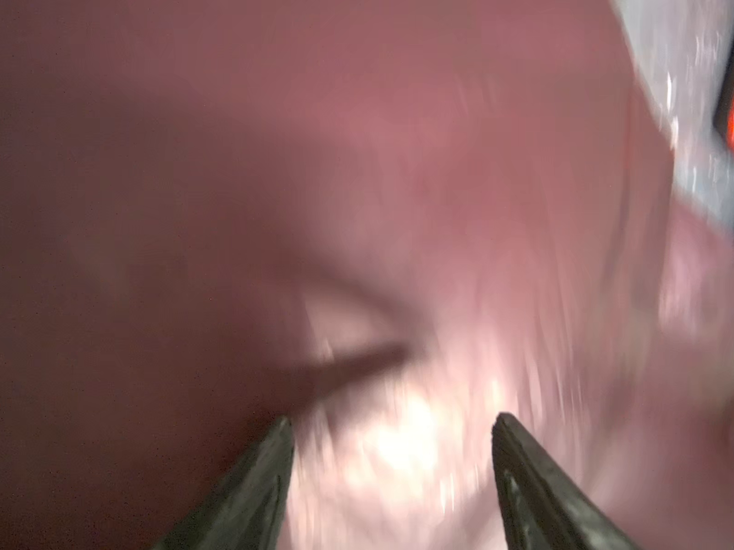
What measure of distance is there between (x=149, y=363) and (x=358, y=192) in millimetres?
70

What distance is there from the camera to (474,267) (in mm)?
120

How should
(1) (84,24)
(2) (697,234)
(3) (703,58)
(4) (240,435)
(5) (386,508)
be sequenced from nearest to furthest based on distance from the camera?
(1) (84,24), (4) (240,435), (5) (386,508), (3) (703,58), (2) (697,234)

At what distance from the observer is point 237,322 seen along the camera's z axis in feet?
0.295

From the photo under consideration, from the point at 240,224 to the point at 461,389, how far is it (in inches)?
4.07

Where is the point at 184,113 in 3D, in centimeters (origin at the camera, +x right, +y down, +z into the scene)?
(-4.4, -3.7, 7.7)

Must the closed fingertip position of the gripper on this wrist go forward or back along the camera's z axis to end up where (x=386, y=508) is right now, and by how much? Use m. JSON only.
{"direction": "forward", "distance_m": 0.027}

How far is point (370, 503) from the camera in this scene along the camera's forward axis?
119mm

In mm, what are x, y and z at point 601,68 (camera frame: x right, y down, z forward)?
(114, -94, 136)

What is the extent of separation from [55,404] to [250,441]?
0.045 metres

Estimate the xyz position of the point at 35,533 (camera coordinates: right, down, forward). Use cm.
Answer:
(-7.5, 5.5, 8.0)

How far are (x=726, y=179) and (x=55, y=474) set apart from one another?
15.91 inches

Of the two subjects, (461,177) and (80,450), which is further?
(461,177)

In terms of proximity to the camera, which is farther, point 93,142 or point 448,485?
point 448,485

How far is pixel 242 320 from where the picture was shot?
3.55 inches

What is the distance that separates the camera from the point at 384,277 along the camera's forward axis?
10.6cm

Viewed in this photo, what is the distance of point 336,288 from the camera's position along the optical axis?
10.0 centimetres

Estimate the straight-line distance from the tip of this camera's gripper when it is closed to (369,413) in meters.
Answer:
0.018

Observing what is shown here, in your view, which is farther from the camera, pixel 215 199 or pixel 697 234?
pixel 697 234

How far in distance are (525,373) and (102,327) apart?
6.15 inches

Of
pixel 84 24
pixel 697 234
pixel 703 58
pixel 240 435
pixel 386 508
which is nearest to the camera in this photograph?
pixel 84 24

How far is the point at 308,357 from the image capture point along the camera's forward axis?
10.0 cm

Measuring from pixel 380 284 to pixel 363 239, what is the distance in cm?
1.6

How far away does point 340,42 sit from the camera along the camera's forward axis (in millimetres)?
87

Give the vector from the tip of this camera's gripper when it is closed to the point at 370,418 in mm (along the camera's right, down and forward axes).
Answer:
(-6, 1, 17)

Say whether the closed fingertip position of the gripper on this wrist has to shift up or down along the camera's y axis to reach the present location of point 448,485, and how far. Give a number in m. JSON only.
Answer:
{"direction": "down", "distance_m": 0.038}

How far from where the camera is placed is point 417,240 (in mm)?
108
